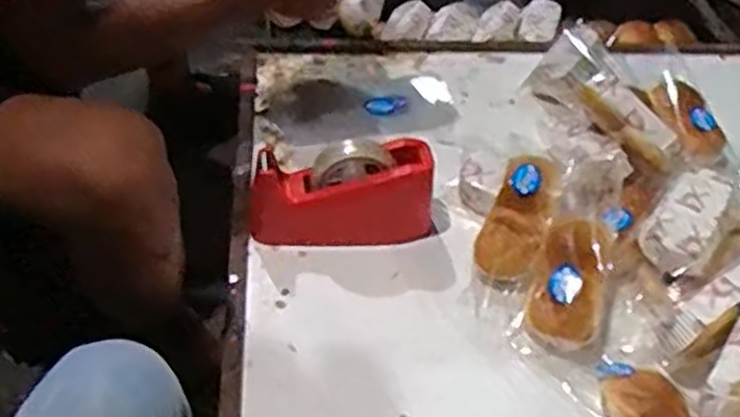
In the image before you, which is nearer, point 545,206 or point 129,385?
point 129,385

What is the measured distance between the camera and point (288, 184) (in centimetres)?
89.0

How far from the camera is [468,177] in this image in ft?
3.11

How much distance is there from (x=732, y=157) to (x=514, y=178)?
321mm

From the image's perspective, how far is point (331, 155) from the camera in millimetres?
854

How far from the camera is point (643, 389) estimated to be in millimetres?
752

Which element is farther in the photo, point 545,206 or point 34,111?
point 545,206

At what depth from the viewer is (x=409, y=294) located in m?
0.86

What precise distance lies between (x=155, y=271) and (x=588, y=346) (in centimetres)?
42.4

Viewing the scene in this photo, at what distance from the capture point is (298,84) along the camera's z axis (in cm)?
112.4

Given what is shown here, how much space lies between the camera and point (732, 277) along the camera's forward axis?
0.78m

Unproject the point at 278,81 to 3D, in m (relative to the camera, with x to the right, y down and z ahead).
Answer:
(-0.129, -0.177, 1.117)

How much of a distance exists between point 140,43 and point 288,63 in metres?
0.33

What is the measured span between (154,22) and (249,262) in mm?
274

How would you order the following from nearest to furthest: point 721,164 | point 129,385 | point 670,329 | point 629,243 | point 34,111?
point 129,385
point 34,111
point 670,329
point 629,243
point 721,164

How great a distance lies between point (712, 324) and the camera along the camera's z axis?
74.8 cm

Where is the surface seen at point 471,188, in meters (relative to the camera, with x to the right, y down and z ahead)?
(0.117, -0.024, 0.938)

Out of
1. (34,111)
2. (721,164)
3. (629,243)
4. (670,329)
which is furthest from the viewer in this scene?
(721,164)

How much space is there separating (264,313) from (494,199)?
28.6 centimetres

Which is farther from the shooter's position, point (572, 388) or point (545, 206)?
point (545, 206)

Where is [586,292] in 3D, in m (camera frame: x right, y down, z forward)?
(0.212, 0.082, 0.802)

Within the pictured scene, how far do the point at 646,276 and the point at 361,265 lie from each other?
0.975 ft

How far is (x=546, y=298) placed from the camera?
80.9 centimetres
